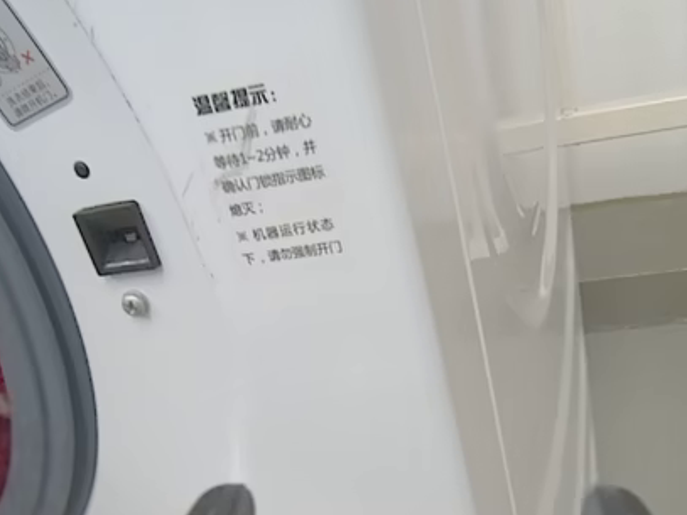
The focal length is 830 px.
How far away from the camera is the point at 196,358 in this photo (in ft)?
0.85

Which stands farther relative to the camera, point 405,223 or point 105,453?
point 105,453

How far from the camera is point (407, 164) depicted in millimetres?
203

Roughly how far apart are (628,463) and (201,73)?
2.135 feet

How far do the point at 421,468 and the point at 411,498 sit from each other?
0.01 meters

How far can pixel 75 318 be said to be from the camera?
0.27 meters

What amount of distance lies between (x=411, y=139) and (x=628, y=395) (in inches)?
27.53

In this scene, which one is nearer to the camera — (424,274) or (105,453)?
(424,274)

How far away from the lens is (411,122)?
207mm

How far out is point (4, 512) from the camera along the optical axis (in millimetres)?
319

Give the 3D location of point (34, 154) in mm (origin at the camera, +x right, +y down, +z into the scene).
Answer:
(-87, -28, 243)

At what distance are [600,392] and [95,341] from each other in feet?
2.22

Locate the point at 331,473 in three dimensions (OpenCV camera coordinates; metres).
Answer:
(-0.004, 0.066, 0.244)

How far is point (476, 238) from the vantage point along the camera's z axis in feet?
0.86

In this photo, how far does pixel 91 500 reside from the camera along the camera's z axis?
309 mm

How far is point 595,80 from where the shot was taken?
3.083 ft

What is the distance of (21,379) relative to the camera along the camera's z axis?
28.1 cm

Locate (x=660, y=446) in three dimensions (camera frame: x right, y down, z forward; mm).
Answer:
(297, 177, 744)

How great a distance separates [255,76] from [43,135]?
7.7 cm
